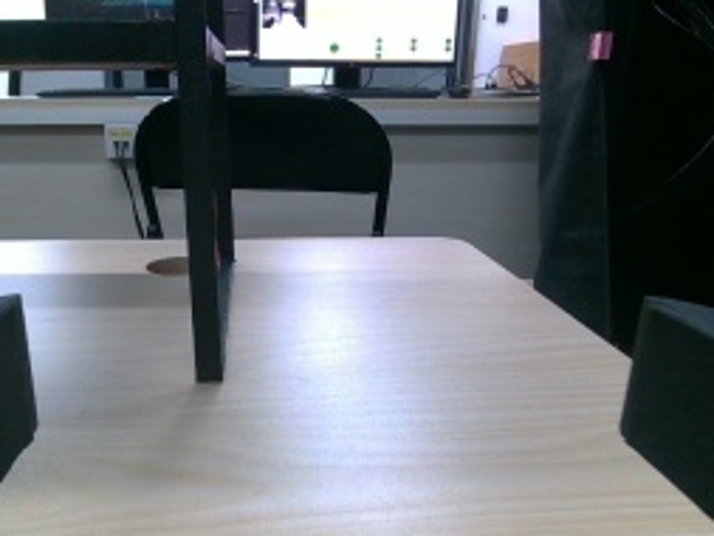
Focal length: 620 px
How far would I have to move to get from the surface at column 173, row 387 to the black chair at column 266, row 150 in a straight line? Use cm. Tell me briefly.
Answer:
It comes to 73.5 centimeters.
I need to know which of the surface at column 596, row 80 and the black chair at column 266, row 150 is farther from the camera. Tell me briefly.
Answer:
Farther: the surface at column 596, row 80
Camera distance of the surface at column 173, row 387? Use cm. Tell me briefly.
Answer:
Looks like 25.0 centimeters.
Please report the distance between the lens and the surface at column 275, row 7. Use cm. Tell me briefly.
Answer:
It's about 173.2 centimeters away.
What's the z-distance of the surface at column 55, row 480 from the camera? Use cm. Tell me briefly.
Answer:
About 18.2 centimeters.
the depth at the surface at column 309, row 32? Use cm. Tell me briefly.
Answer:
175.7 centimeters or so.
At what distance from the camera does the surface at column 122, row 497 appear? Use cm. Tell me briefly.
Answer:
I'd say 17.7 centimeters.
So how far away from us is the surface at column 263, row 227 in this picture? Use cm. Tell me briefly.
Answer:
Maybe 146.1 centimeters.
